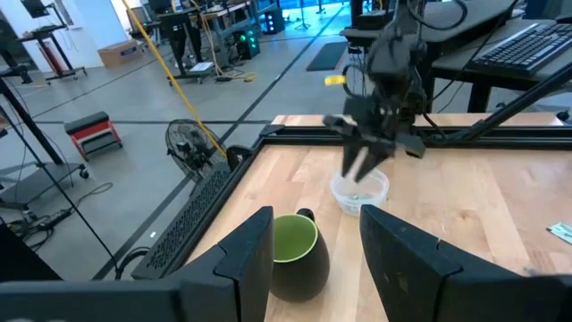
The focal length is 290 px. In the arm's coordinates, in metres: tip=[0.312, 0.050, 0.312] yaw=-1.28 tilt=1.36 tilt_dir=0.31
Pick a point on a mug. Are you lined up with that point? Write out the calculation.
Mug: at (300, 271)
Going straight down, the gripper lands: below the image
Error right in the image ≈ -0.026 m
Error up in the image ≈ 0.154 m
Image right, in the arm's axes = (cos(yaw), sin(yaw)) = (cos(-1.28), sin(-1.28)) = (0.287, -0.958)
Image up, in the arm's axes = (-sin(yaw), cos(yaw)) = (0.958, 0.287)
Move = error right * image right + error up * image up = -0.026 * (0.287, -0.958) + 0.154 * (0.958, 0.287) = (0.140, 0.069) m
New position = tip + move = (0.312, 0.050) + (0.140, 0.069) = (0.452, 0.119) m
Length of the move = sqrt(0.140^2 + 0.069^2) = 0.156 m
Lined up (within 0.02 m)? 0.156 >= 0.02, so no
